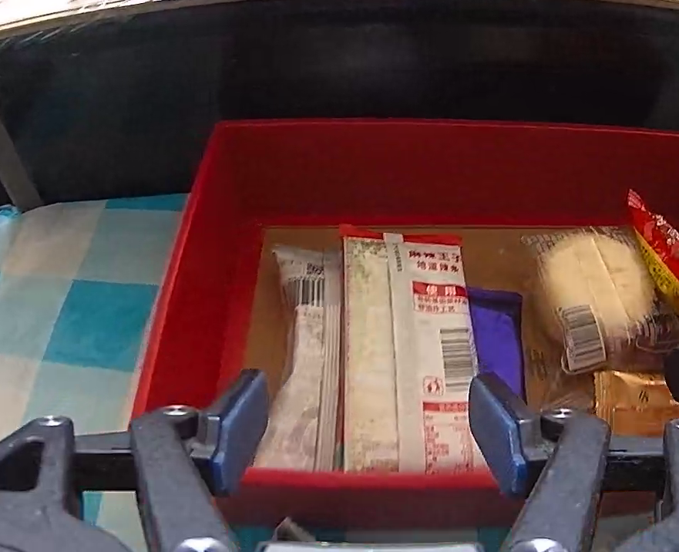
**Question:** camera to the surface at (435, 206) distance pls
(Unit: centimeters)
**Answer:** It's 31.9 cm away.

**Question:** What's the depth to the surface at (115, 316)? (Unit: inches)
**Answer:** That's 11.6 in.

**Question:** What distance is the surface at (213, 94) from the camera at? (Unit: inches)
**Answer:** 11.4 in from the camera.

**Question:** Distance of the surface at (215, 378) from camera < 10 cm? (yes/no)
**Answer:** No

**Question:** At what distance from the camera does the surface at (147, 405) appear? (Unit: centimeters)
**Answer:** 19.0 cm.

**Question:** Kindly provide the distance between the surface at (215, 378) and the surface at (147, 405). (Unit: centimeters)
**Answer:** Straight line: 7.3 cm.

